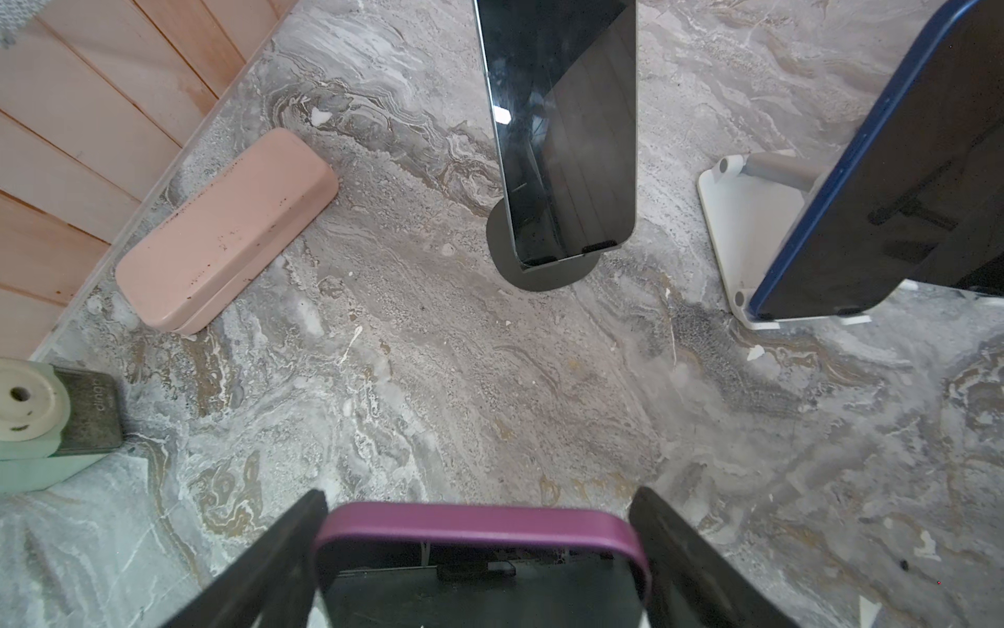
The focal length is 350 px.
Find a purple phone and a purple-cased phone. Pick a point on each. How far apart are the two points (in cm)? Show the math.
Purple phone: at (413, 565), depth: about 7.2 cm
Purple-cased phone: at (476, 526), depth: about 7.0 cm
Difference across the image: about 1.6 cm
Depth difference = 7.2 - 7.0 = 0.2 cm
Total distance = sqrt(difference across the image^2 + depth difference^2) = sqrt(1.6^2 + 0.2^2) = 1.6 cm
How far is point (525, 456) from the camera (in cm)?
22.0
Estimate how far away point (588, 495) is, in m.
0.211
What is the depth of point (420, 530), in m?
0.069
